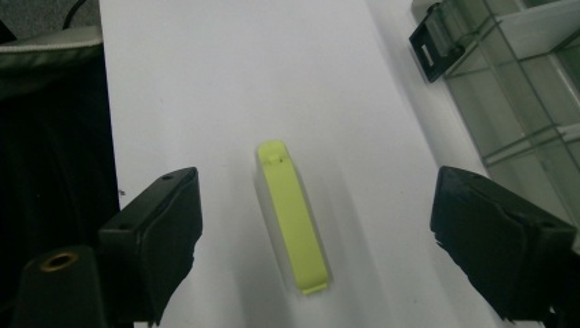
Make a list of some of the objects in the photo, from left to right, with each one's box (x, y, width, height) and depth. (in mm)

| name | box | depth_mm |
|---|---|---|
| black fabric bag | [0, 46, 119, 281] | 174 |
| yellow-green rectangular block | [259, 141, 69, 153] | 119 |
| black plastic clip | [409, 3, 56, 79] | 143 |
| clear plastic box | [413, 0, 167, 227] | 110 |

